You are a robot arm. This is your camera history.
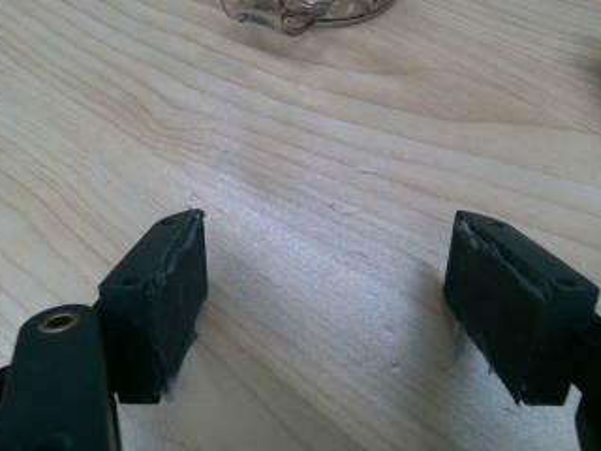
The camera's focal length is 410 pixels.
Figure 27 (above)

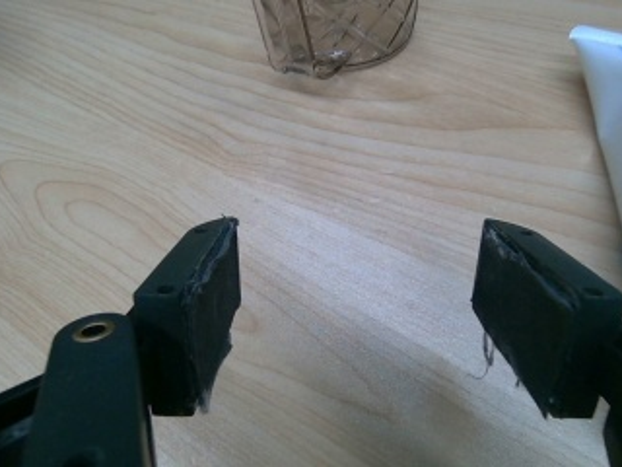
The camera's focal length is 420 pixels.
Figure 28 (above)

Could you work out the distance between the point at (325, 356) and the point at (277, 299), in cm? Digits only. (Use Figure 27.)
1.9
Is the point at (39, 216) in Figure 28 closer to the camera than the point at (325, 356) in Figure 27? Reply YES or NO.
NO
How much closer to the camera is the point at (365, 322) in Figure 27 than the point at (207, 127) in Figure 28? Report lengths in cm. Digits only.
9.3
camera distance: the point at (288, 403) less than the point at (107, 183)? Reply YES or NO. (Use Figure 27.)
YES
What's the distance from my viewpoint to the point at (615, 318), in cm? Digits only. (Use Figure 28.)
6.3
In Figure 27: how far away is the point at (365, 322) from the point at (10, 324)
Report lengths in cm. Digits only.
8.9
